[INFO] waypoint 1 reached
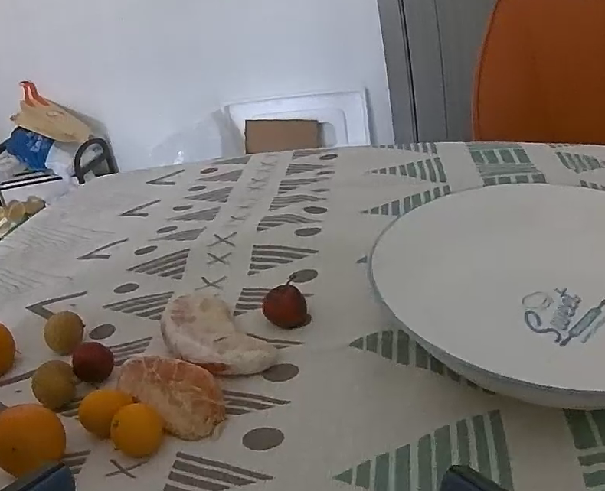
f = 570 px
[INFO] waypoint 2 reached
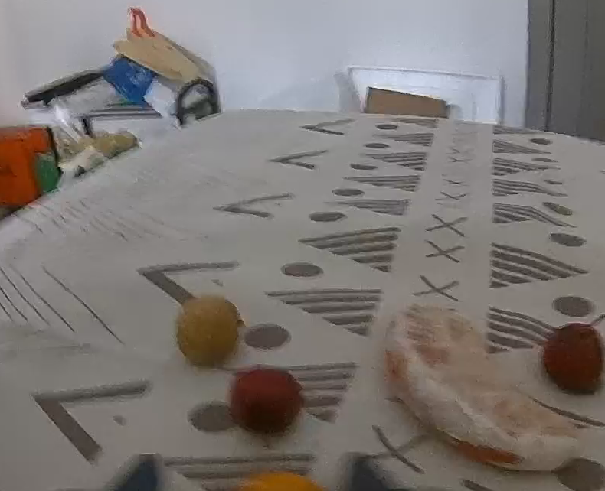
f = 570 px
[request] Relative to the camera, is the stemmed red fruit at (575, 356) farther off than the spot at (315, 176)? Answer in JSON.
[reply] {"result": false}
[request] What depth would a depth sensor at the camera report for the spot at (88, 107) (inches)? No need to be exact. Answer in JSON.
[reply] {"result_in": 75}
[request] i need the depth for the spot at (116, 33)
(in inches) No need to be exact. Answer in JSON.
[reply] {"result_in": 77}
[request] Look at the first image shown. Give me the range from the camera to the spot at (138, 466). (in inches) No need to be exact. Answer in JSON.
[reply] {"result_in": 10}
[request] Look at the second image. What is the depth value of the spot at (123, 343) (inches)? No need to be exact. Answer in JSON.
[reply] {"result_in": 9}
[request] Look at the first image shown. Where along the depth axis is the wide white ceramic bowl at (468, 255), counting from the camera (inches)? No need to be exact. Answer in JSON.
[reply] {"result_in": 13}
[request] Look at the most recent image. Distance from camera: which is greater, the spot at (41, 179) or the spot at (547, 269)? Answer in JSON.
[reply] {"result": "spot at (41, 179)"}
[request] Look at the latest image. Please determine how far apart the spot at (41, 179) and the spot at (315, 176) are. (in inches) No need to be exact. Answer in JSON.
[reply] {"result_in": 83}
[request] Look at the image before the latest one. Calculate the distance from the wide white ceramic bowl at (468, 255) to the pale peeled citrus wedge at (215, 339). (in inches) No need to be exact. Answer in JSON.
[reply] {"result_in": 6}
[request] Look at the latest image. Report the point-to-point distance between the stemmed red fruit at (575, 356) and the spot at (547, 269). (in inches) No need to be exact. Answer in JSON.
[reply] {"result_in": 3}
